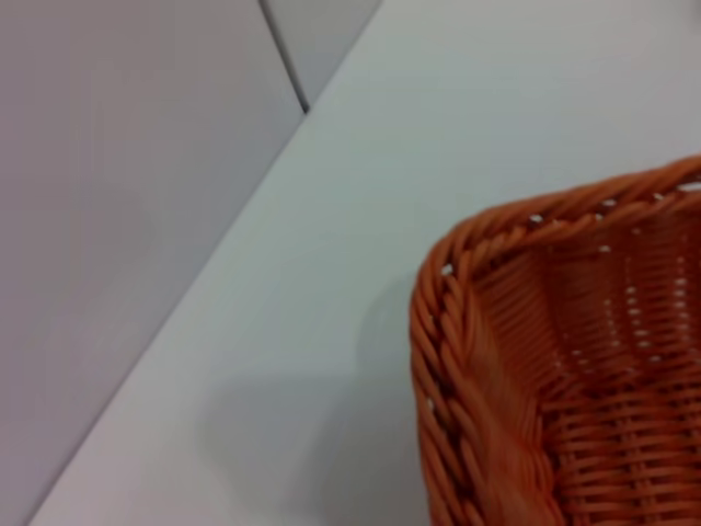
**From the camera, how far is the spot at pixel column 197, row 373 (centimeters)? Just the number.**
30.7

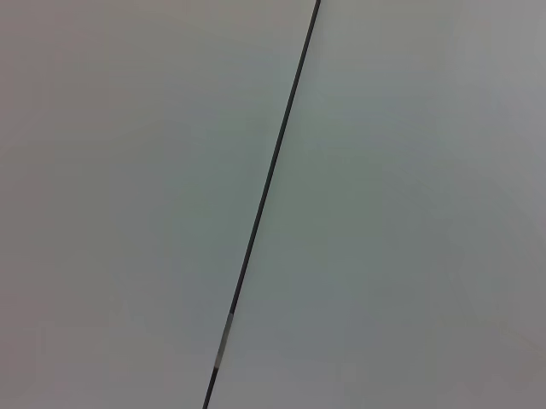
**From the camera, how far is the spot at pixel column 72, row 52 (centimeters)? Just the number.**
41.6

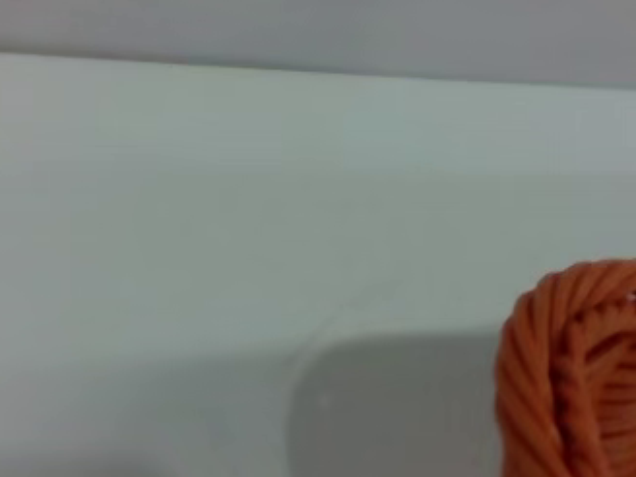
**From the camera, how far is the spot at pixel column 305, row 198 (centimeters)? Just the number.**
35.1

